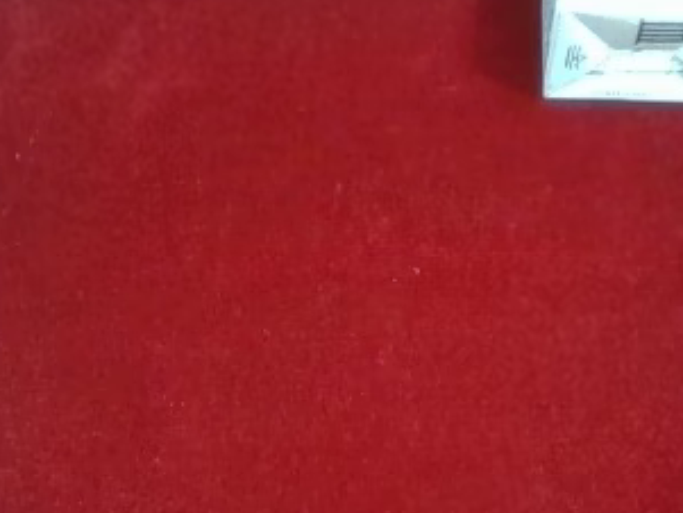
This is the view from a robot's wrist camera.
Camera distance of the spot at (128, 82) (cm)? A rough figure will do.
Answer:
49 cm
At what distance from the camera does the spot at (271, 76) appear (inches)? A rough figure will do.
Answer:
19 in
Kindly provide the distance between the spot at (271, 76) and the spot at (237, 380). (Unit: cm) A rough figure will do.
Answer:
13 cm
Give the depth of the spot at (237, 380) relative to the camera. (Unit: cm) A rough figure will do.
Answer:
42 cm
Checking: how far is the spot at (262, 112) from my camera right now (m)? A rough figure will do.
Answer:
0.48 m
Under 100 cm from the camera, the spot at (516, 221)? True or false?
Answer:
true
